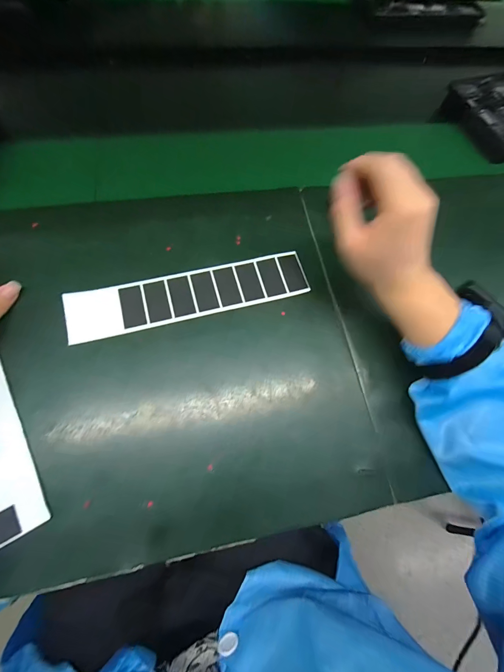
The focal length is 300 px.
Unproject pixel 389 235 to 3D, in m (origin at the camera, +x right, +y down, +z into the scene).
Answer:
(0.116, -0.085, 0.251)

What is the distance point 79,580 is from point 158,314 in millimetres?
244

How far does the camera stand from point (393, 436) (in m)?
0.299

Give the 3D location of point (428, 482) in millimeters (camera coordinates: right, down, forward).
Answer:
(175, 145, 292)

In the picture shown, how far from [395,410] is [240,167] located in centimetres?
48.8

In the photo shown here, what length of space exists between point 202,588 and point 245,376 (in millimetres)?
282

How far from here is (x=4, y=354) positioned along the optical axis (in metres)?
0.298

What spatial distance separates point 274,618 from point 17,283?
0.427 meters

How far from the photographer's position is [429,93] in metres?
0.510

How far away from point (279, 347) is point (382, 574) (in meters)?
1.043

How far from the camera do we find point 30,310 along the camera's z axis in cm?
31.6

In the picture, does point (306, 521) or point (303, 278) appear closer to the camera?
point (306, 521)

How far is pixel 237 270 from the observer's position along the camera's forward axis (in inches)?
13.91

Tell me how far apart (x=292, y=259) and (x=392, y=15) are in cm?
63.4

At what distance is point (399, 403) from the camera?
0.307m

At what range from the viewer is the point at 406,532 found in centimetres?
93.8

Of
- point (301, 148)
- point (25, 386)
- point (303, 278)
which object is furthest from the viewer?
point (301, 148)

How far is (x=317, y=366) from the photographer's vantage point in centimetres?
32.7

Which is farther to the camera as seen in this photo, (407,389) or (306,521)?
(407,389)

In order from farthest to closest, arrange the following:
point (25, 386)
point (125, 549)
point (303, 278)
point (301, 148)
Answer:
point (301, 148), point (303, 278), point (25, 386), point (125, 549)

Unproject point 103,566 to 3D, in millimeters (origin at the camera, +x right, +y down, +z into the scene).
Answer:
(-124, 193, 248)

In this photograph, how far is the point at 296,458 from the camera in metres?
0.287
